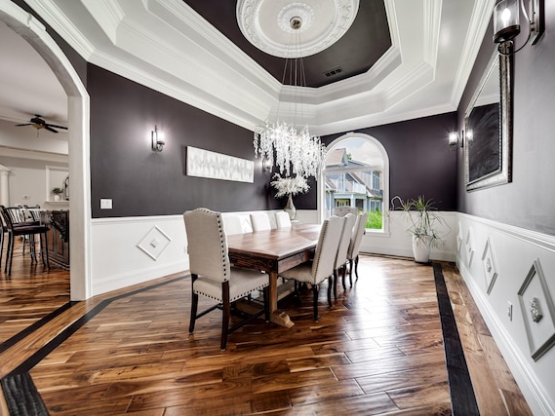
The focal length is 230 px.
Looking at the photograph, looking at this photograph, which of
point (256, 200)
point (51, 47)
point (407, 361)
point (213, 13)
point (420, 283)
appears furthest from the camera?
point (256, 200)

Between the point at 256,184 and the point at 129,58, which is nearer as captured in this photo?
the point at 129,58

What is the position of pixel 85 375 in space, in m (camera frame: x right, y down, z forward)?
(-1.19, 1.03, 1.39)

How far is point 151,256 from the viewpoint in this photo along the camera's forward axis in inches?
125

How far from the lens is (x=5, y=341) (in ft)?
5.60

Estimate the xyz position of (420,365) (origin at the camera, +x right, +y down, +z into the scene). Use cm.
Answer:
(93, 103, 154)

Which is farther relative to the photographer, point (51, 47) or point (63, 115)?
point (63, 115)

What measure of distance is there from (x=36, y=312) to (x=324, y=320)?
9.10 ft

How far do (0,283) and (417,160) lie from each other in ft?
22.2

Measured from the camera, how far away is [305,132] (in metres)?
3.70

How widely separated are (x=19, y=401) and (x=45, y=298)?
177 centimetres

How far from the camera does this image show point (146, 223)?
123 inches

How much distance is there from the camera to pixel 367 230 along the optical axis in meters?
5.03

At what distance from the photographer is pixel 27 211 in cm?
383

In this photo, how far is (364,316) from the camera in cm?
222

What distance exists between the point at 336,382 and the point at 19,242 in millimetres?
8901

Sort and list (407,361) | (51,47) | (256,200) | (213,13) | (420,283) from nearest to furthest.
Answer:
(407,361) < (51,47) < (213,13) < (420,283) < (256,200)

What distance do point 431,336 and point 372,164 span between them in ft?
12.7

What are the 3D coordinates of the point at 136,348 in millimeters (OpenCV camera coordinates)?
(-1045, 1035, 1674)

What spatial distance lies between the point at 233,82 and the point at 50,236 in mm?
4037

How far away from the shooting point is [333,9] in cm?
268

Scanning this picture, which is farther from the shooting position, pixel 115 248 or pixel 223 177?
pixel 223 177

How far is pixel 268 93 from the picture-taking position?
173 inches
